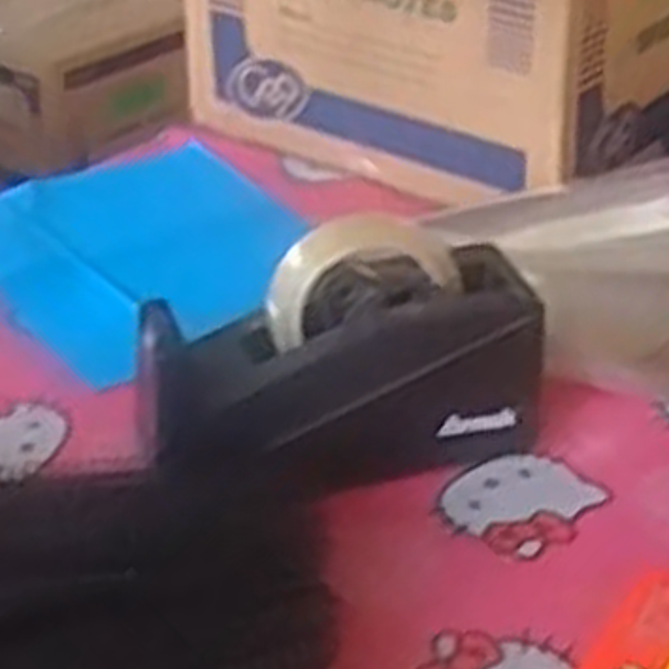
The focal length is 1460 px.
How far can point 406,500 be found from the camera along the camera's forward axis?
0.757m

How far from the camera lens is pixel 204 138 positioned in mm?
1175

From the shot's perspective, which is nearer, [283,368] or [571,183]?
[283,368]

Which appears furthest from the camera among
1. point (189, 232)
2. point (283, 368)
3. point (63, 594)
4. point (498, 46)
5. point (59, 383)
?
point (189, 232)

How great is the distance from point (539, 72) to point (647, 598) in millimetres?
420

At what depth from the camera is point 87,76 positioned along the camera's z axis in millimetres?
2884

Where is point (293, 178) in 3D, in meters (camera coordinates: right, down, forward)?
(-0.032, -0.120, 1.128)

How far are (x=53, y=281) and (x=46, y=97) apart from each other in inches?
77.93

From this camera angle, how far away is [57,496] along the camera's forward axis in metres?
0.668

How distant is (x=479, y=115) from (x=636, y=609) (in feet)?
1.496

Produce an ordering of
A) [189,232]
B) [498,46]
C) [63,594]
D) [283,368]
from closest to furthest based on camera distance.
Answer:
[63,594] < [283,368] < [498,46] < [189,232]

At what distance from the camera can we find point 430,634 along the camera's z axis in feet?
2.209

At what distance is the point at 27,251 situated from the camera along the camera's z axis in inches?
39.69

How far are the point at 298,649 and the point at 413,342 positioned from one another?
19.0cm

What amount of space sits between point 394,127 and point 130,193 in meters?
0.203

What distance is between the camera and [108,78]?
2.839 m

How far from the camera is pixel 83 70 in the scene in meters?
2.890

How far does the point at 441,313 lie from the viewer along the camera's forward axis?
749 mm

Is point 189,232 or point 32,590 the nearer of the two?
point 32,590

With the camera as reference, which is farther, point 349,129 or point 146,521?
point 349,129

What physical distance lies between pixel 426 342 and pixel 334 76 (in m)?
0.403

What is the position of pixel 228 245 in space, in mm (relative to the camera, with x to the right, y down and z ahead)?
(-77, -66, 1092)

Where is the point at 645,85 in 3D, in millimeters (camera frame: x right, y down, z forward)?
(237, -190, 1092)
